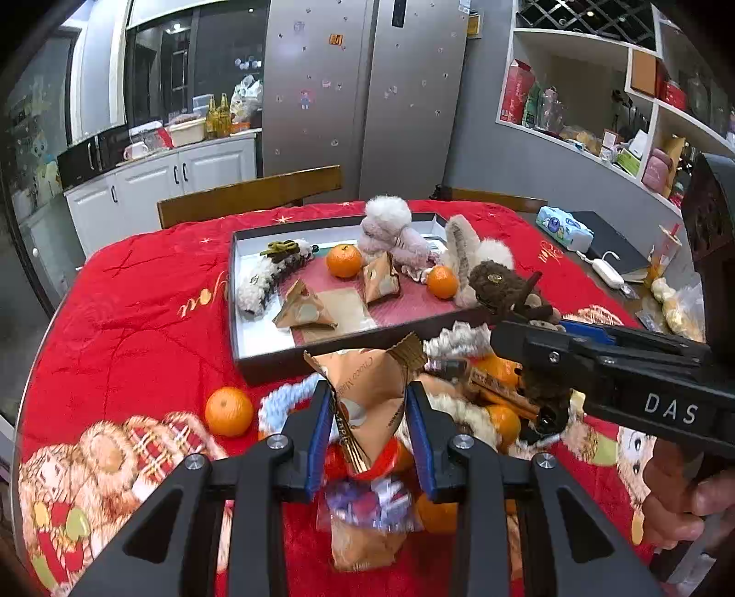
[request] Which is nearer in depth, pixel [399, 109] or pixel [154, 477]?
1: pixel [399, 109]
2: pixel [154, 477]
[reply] 2
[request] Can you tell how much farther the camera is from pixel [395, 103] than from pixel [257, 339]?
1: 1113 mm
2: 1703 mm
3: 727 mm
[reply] 3
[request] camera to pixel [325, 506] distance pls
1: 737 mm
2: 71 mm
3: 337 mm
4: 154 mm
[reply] 4
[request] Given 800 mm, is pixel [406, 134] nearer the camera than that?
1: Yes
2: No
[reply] 2
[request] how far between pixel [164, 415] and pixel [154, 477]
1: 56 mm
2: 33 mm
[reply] 1
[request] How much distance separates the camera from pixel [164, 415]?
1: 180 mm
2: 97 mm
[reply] 1
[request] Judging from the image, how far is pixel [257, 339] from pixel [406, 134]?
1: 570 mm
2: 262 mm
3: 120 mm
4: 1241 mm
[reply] 4
